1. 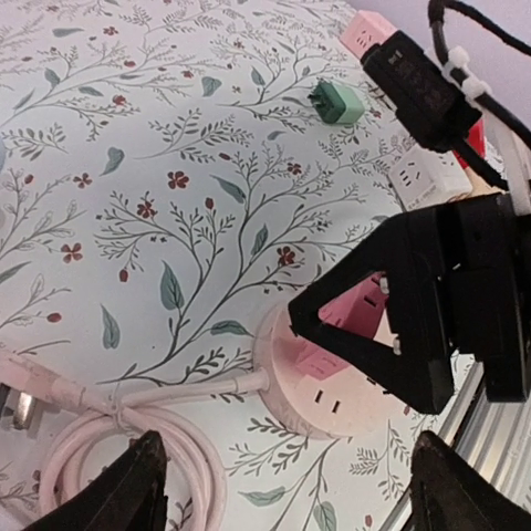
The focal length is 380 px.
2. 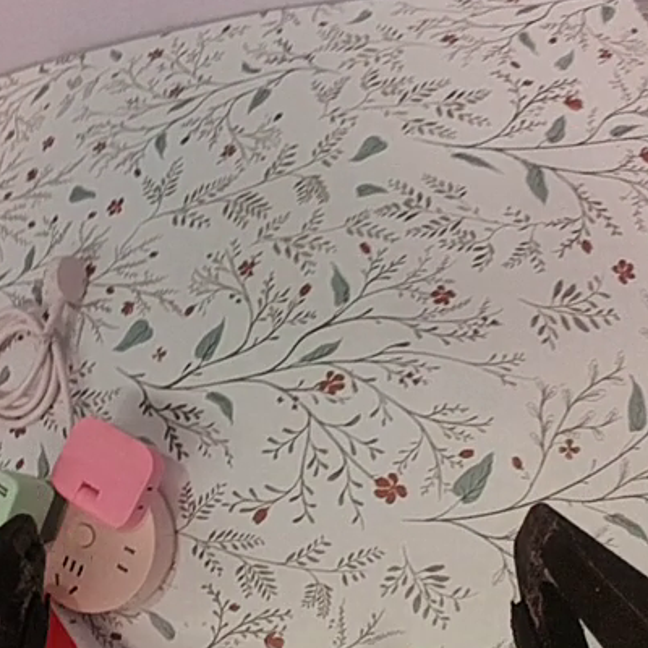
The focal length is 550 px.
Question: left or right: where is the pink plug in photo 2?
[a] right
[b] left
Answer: [b] left

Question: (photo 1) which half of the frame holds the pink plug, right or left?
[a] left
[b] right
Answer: [b] right

